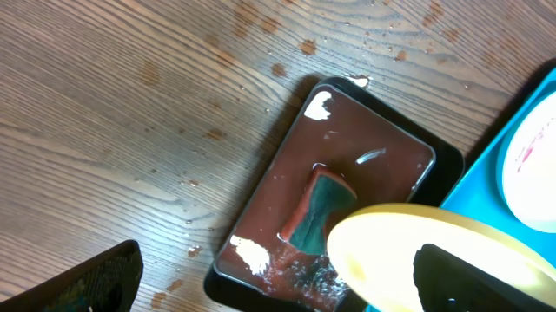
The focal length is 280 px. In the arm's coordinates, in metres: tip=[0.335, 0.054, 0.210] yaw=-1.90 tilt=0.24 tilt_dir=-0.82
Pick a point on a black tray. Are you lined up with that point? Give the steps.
Black tray: pixel (227, 291)
Going straight down, the gripper lands at: (254, 139)
Gap right in the picture ~ -0.033 m
Gap up in the picture ~ -0.177 m
Picture right, in the arm's axes = (cos(yaw), sin(yaw)) = (cos(-1.90), sin(-1.90)) = (-0.323, -0.946)
Picture up, in the arm's axes = (-sin(yaw), cos(yaw)) = (0.946, -0.323)
Move = gap right * picture right + gap up * picture up = -0.033 * (-0.323, -0.946) + (-0.177) * (0.946, -0.323) = (-0.157, 0.088) m
New position = tip + move = (0.335, 0.054) + (-0.157, 0.088) = (0.178, 0.142) m
Distance to move = sqrt((-0.157)**2 + 0.088**2) = 0.180 m
Lined up (within 0.02 m)? 0.180 >= 0.02, so no
